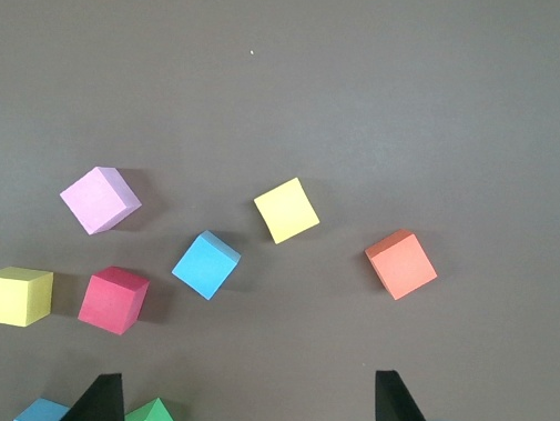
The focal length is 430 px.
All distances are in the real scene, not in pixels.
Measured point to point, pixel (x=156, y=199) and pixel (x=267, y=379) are 29.6 centimeters apart.
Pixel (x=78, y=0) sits 57.4 centimeters from the camera.
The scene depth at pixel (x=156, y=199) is 58.9 centimeters.
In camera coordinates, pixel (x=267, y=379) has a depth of 60.1 centimeters.
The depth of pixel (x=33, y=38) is 57.8 centimeters.
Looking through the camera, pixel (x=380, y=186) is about 58.1 centimeters away.
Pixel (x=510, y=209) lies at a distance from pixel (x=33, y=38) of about 68.4 centimeters.
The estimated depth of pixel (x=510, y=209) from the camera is 57.9 centimeters.
